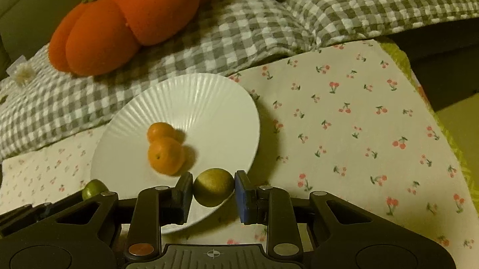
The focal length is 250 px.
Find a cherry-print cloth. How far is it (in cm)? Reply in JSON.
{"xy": [347, 127], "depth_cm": 24.0}
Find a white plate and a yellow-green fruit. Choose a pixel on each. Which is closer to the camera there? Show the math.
White plate: pixel (216, 113), depth ≈ 29.3 cm
Yellow-green fruit: pixel (214, 184), depth ≈ 12.9 cm
Depths: 12.9 < 29.3
Closer to the camera: yellow-green fruit
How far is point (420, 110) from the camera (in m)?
0.20
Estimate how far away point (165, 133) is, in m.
0.29
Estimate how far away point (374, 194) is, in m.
0.19
